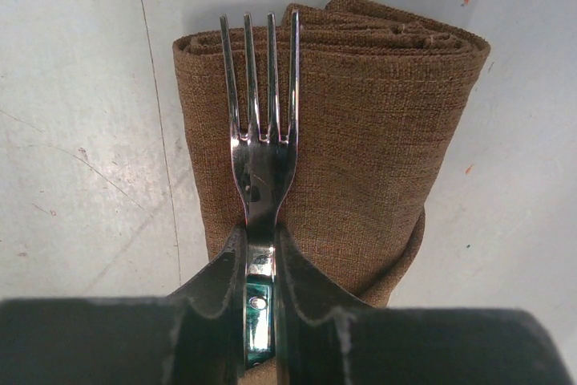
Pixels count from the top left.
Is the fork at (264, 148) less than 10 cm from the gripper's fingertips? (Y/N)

Y

